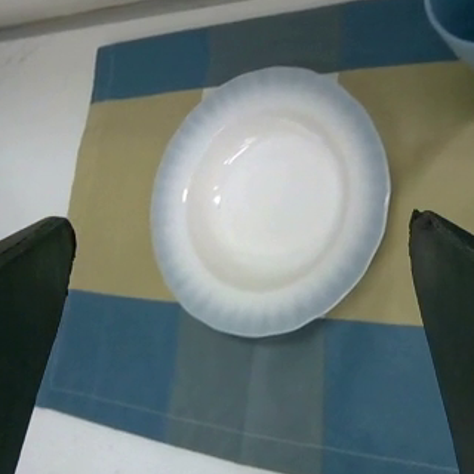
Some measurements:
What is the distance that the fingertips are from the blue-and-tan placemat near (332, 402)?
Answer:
31.1 centimeters.
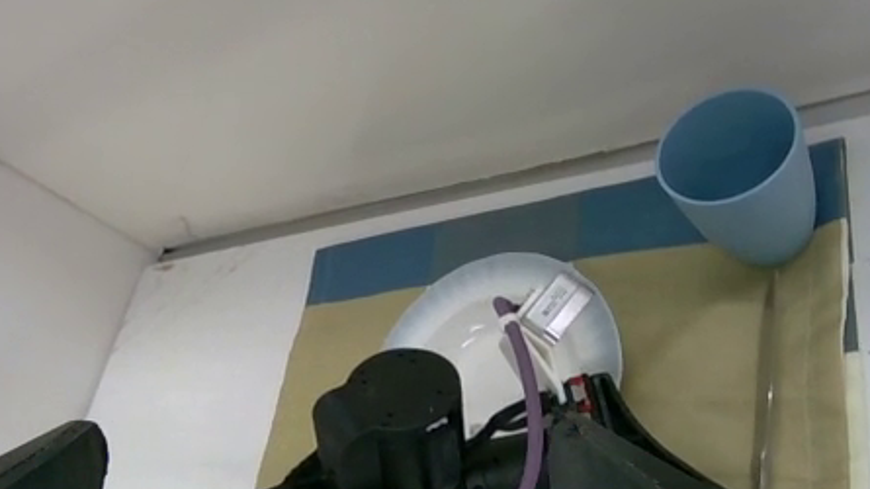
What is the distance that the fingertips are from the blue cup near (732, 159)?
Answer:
42.5 centimeters.
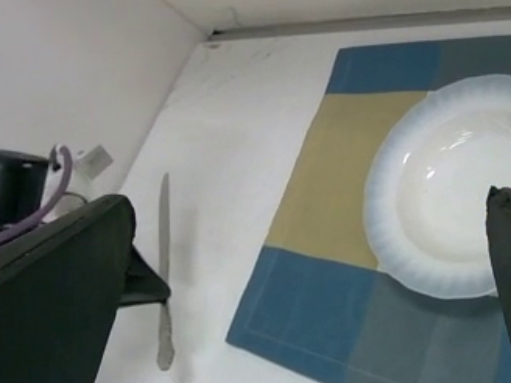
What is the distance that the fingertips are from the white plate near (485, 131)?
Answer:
44.1 centimeters.
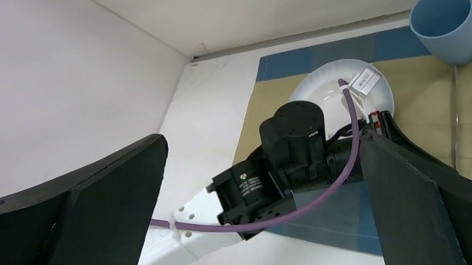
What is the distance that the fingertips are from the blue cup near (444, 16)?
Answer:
42.4 centimeters.
